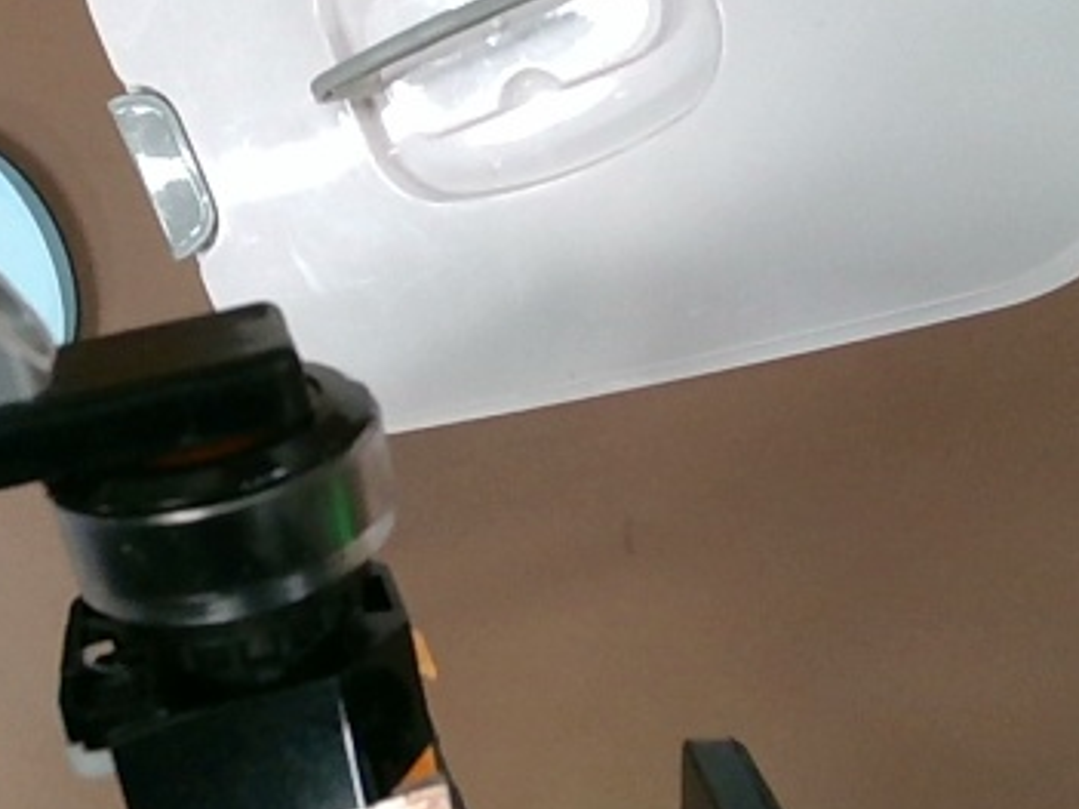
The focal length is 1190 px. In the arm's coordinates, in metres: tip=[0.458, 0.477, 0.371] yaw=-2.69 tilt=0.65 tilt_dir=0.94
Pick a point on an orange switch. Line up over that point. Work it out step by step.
Orange switch: pixel (225, 530)
Where the gripper would land: (818, 271)
Offset right in the image ≈ -0.028 m
Offset up in the image ≈ 0.022 m (measured parallel to the ground, though from here the point appears below the landing spot)
Image right, in the arm's axes = (cos(yaw), sin(yaw)) = (cos(-2.69), sin(-2.69)) = (-0.900, -0.436)
Image up, in the arm's axes = (-sin(yaw), cos(yaw)) = (0.436, -0.900)
Move = offset right × image right + offset up × image up = -0.028 × (-0.900, -0.436) + 0.022 × (0.436, -0.900) = (0.035, -0.008) m
Target = tip + move = (0.458, 0.477) + (0.035, -0.008) = (0.493, 0.469) m
Distance to move = √(0.035² + (-0.008)²) = 0.036 m
Lined up before the move (within 0.02 m)? 0.036 ≥ 0.02, so no
